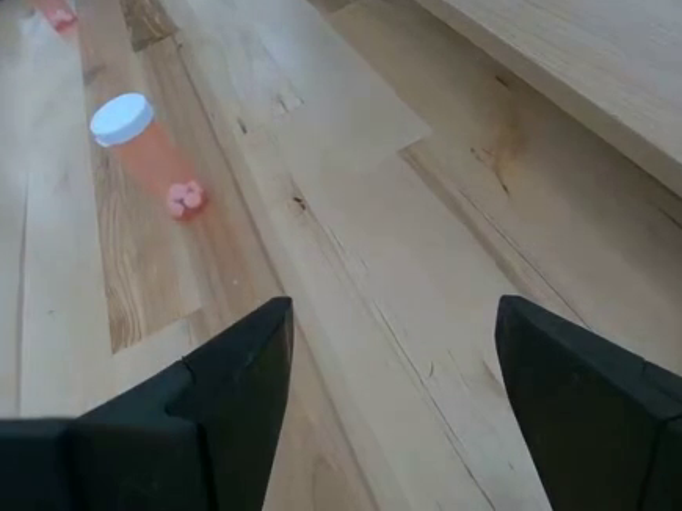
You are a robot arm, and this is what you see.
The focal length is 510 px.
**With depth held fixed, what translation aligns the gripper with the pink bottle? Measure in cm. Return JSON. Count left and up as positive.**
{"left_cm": 11, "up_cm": 1}

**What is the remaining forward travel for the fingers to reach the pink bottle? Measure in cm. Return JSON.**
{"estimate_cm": 13}

